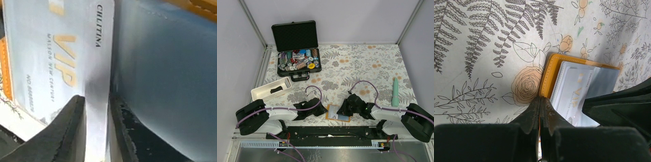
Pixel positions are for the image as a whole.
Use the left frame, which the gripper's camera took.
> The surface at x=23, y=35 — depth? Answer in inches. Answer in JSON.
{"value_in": 6.6}
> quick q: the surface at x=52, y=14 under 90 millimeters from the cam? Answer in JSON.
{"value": false}
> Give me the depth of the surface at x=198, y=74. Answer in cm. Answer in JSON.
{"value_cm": 11.3}
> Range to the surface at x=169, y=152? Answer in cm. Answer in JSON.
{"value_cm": 8.8}
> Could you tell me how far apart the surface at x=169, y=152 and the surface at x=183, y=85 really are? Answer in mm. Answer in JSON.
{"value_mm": 36}
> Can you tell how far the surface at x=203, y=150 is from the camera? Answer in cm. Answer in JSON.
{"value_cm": 12.4}
